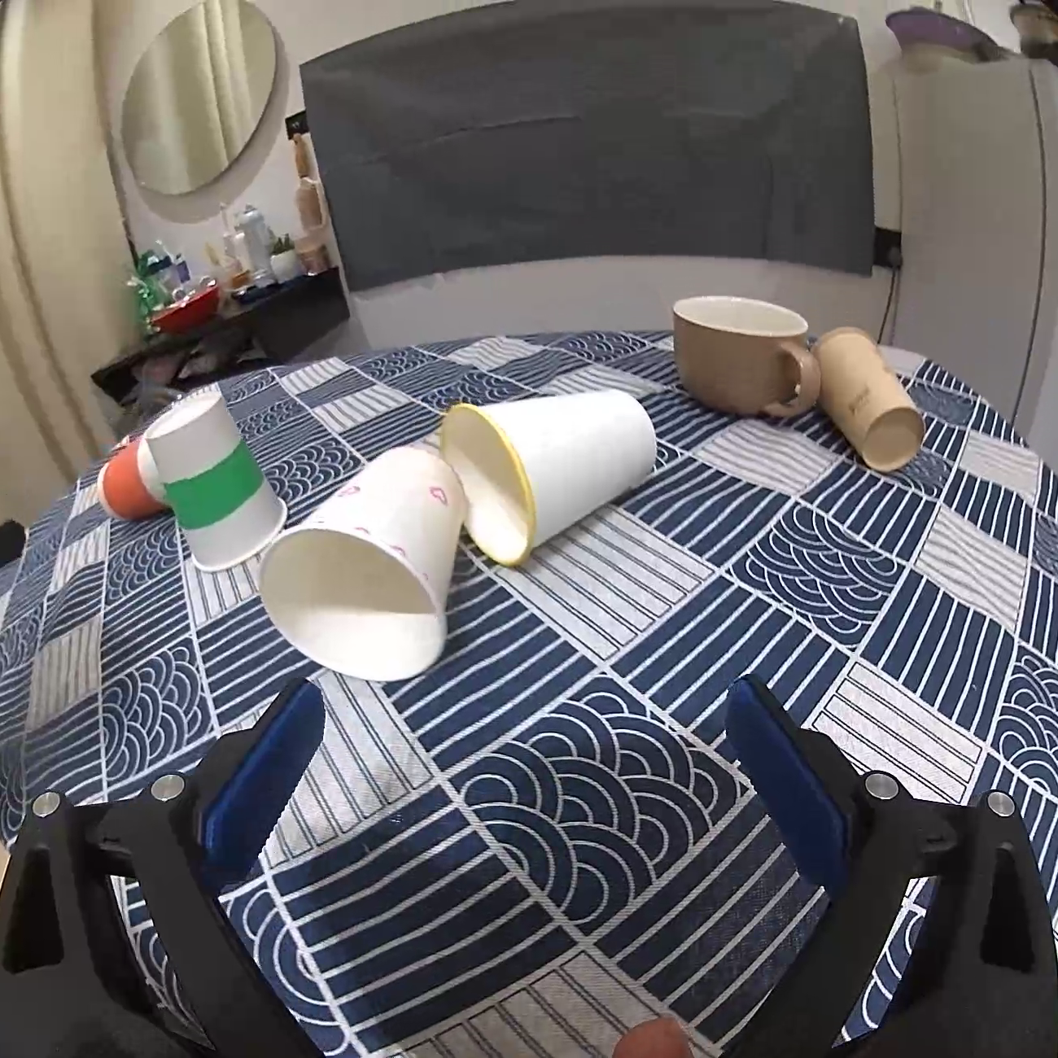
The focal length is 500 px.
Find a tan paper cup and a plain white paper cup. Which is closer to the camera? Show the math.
Tan paper cup: at (865, 398), depth ≈ 24.2 cm
Plain white paper cup: at (535, 465), depth ≈ 19.9 cm
Compare the depths: 19.9 < 24.2
Closer to the camera: plain white paper cup
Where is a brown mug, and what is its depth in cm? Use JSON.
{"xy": [743, 354], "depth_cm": 28.0}
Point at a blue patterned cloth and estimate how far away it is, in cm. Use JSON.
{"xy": [521, 850], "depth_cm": 13.6}
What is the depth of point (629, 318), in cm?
94.7
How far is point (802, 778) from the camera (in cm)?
7.2
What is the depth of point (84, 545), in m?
0.324
